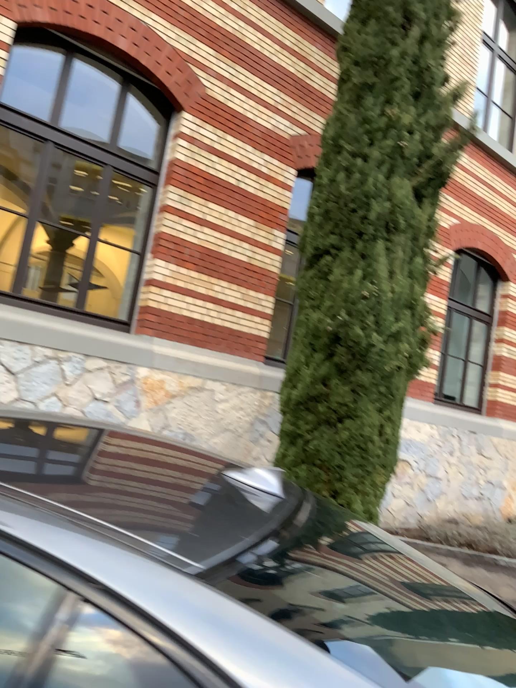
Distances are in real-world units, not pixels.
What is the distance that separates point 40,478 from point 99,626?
0.34m

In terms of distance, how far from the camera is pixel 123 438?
54.2 inches

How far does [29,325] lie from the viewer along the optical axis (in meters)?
5.00

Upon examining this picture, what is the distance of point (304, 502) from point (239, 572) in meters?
0.46

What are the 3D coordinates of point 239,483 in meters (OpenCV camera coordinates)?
(-0.04, 0.35, 1.37)

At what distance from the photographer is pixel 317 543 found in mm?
1235

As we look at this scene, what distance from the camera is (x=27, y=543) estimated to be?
33.9 inches

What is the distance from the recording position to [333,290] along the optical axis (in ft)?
16.4

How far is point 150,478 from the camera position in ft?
3.88

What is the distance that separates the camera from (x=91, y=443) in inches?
49.8

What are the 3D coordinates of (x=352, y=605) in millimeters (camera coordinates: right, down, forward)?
(207, 583, 1246)

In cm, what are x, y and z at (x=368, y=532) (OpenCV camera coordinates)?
(29, 50, 147)

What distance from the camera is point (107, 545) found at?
89cm

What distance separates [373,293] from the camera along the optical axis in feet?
16.3

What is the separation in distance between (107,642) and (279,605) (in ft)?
0.87
